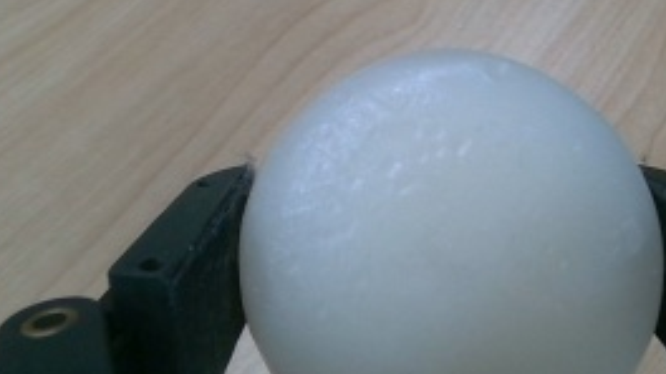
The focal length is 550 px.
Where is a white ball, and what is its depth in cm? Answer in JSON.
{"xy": [452, 251], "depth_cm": 7.3}
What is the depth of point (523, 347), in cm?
7.3
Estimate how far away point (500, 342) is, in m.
0.072
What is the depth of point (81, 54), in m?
0.223
